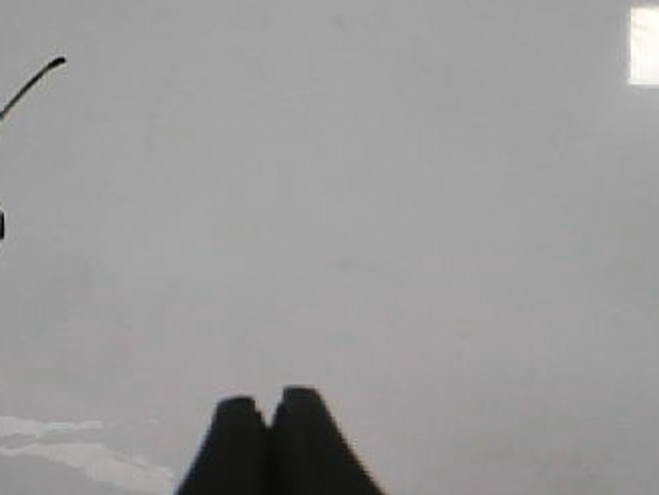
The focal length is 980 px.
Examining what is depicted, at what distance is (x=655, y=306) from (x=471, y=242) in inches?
1.93

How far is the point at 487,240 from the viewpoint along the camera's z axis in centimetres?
26.6

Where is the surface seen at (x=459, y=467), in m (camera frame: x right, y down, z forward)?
(0.032, 0.055, 0.252)

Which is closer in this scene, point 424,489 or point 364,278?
point 424,489

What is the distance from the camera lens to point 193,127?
316 mm

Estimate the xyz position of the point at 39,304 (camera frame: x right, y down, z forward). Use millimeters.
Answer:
(-95, 19, 319)

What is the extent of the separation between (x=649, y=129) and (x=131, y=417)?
16.6 centimetres

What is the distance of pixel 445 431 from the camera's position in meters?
0.255

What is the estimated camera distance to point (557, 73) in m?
0.272

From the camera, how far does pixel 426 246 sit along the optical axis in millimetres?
272

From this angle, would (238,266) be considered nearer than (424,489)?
No

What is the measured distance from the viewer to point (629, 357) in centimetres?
24.4

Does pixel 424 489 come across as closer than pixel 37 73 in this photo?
Yes

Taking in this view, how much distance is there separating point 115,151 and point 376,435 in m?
0.133

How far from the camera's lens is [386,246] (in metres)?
0.277

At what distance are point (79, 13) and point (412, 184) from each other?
0.495 feet

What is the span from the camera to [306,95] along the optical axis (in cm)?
30.3

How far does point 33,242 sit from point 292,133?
0.324 ft

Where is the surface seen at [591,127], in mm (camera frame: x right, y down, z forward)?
(69, -32, 265)

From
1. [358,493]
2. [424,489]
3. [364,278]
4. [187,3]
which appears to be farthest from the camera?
[187,3]

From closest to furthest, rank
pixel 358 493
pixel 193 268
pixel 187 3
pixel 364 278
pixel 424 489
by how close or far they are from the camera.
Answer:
pixel 358 493, pixel 424 489, pixel 364 278, pixel 193 268, pixel 187 3

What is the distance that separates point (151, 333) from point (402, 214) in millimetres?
86

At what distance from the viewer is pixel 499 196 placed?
10.58 inches
